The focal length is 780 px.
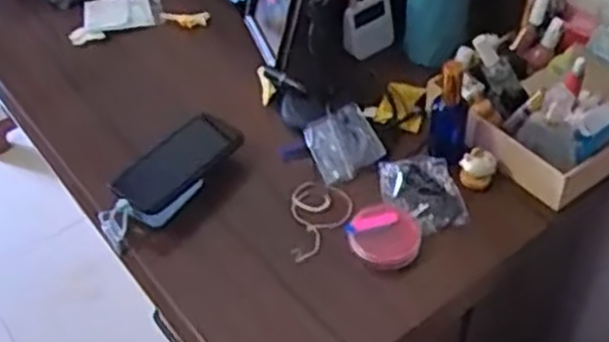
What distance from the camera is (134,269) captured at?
0.922 m

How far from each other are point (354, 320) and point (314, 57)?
36.0 cm

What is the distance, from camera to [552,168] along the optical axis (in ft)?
2.916

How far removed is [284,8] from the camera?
1.044 m

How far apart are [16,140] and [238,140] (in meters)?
1.133

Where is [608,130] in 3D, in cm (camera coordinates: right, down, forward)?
(33.7, -4.5, 87.7)

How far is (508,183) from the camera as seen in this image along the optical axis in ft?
3.032

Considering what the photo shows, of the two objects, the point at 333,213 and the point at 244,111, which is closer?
the point at 333,213

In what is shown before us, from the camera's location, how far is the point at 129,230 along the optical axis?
907 millimetres

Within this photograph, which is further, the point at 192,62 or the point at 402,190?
the point at 192,62

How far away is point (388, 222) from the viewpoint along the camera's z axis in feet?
2.839

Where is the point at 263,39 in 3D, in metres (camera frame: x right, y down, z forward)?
(-0.061, -0.194, 1.143)

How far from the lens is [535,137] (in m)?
0.884

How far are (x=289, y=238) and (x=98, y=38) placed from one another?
46.3 centimetres

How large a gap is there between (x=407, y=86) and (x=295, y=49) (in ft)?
0.520

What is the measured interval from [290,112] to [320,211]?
0.173 metres

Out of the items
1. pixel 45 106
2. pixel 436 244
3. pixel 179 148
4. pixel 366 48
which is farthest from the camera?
pixel 45 106

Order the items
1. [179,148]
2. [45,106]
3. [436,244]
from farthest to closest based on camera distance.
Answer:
[45,106], [179,148], [436,244]

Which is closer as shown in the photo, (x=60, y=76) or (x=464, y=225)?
(x=464, y=225)

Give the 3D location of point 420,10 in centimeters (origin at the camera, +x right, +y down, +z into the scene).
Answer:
(14.6, -20.2, 98.2)

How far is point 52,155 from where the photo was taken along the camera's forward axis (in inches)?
39.38

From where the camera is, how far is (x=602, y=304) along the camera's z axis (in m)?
1.234

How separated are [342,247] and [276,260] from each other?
0.077 metres
